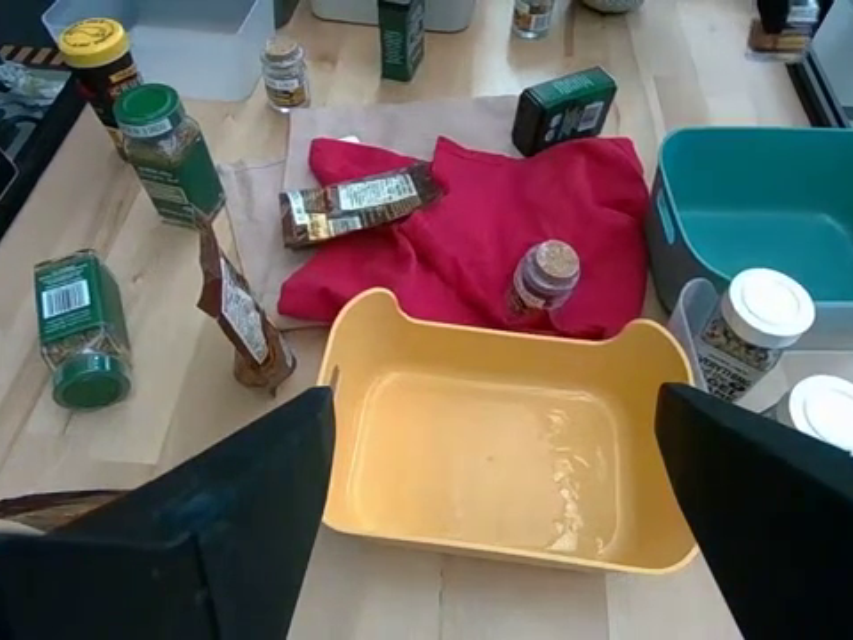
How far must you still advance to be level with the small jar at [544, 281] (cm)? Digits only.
27.7
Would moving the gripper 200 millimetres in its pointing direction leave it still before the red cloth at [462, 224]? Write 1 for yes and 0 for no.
1
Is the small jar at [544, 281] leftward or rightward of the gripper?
right
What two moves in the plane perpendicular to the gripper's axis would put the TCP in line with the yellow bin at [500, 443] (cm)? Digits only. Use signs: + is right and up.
(3.2, -15.4)
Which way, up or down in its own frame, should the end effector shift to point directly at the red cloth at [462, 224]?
down
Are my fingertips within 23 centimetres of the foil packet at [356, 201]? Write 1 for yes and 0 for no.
0
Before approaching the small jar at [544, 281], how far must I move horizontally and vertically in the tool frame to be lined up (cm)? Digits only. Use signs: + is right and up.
(6.2, -5.6)
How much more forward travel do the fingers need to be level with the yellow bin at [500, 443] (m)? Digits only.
0.233
